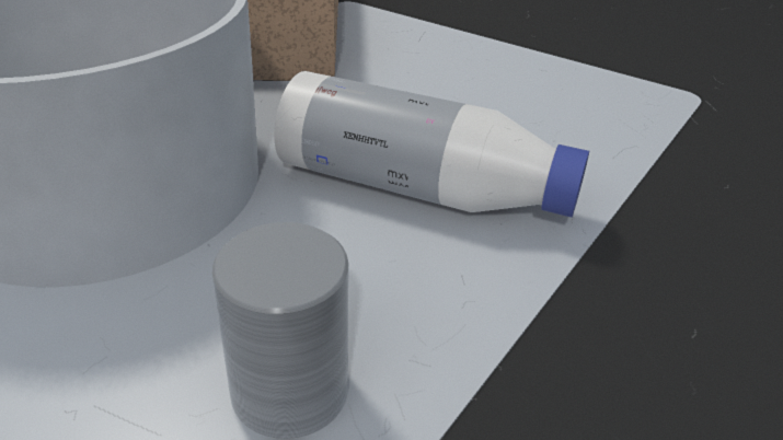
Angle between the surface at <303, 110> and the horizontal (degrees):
47
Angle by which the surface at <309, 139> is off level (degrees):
79
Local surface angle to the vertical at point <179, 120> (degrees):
1
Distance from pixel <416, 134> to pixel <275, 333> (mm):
135
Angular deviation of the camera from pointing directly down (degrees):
52
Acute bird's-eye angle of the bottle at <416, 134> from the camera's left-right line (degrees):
22
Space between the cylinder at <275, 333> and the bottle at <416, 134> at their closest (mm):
89
